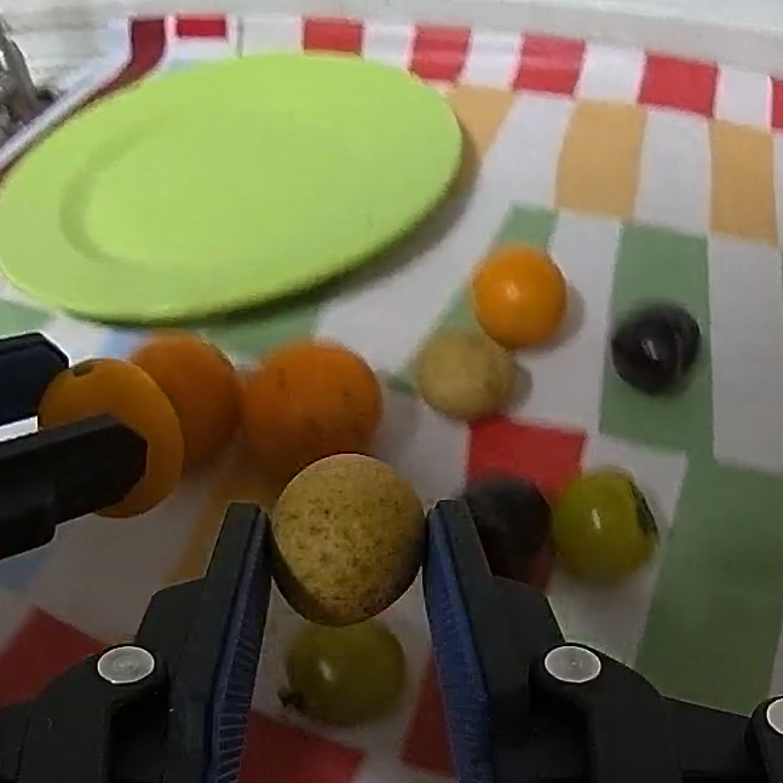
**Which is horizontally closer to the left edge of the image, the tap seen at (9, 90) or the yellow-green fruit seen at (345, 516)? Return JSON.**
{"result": "the tap"}

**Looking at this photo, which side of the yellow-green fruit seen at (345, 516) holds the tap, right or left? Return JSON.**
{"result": "left"}

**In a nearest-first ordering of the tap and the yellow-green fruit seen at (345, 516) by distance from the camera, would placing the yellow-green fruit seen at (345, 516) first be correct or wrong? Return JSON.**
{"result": "correct"}

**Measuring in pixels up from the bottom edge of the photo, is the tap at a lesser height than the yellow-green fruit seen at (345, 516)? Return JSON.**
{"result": "no"}

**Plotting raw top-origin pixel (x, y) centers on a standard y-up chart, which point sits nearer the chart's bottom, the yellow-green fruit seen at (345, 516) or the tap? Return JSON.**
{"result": "the tap"}

